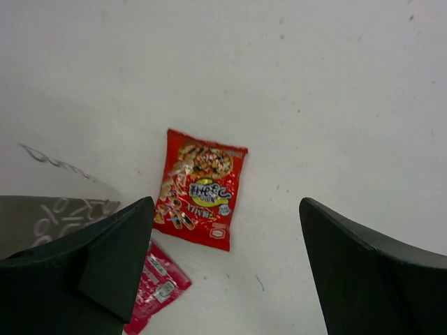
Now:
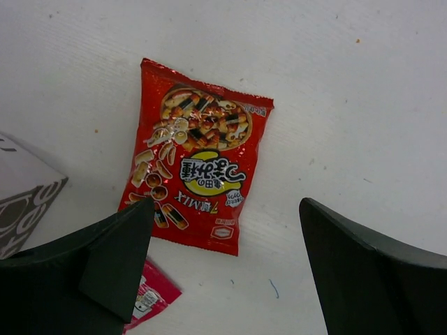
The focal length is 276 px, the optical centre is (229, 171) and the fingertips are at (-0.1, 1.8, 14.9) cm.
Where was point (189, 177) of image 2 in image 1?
[194, 195]
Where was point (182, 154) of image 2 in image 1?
[190, 180]
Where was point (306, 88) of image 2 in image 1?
[268, 141]
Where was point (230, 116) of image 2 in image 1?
[219, 157]
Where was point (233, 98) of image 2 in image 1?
[221, 148]
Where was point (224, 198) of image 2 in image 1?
[217, 209]
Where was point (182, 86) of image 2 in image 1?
[190, 141]
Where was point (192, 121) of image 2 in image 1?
[196, 160]
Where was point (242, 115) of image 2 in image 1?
[226, 157]
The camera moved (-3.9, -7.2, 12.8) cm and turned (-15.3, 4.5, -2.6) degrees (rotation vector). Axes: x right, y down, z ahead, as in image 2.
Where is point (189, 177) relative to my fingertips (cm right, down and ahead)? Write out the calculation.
Same point in image 1: (194, 195)
Lens distortion: small
Without the rotation = (194, 195) rotated by (15.3, -4.5, 2.6) degrees = (172, 118)
Disparity in y = 118 − 177 = -59 px
Pixels from centre = 118 − 171 = -53 px
Depth = (focal length × move down − pixels from centre × move ahead) ÷ disparity = (276 × (-7.2) − (-53) × 12.8) ÷ (-59) = (-1987.2 − (-678.4)) ÷ (-59) = -1308.8 ÷ (-59) = 22.2 cm
Right of the camera = (x − centre x) × depth ÷ focal length = (189 − 229) × 22.2 ÷ 276 = -3.2 cm
Down from the camera = (y − centre y) × depth ÷ focal length = (177 − 171) × 22.2 ÷ 276 = 0.5 cm
From the fingertips = (right, down, depth) − fingertips = (-3.2, 0.5, 22.2) − (-0.1, 1.8, 14.9) = (-3.1, -1.3, 7.3) cm
Between the fingers? no
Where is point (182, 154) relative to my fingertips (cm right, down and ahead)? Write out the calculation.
Same point in image 1: (190, 180)
Lens distortion: small
Without the rotation = (190, 180) rotated by (15.3, -4.5, 2.6) degrees = (167, 102)
Disparity in y = 102 − 154 = -52 px
Pixels from centre = 102 − 171 = -69 px
Depth = (focal length × move down − pixels from centre × move ahead) ÷ disparity = (276 × (-7.2) − (-69) × 12.8) ÷ (-52) = (-1987.2 − (-883.2)) ÷ (-52) = -1104 ÷ (-52) = 21.2 cm
Right of the camera = (x − centre x) × depth ÷ focal length = (182 − 229) × 21.2 ÷ 276 = -3.6 cm
Down from the camera = (y − centre y) × depth ÷ focal length = (154 − 171) × 21.2 ÷ 276 = -1.3 cm
From the fingertips = (right, down, depth) − fingertips = (-3.6, -1.3, 21.2) − (-0.1, 1.8, 14.9) = (-3.5, -3.1, 6.3) cm
Between the fingers? no
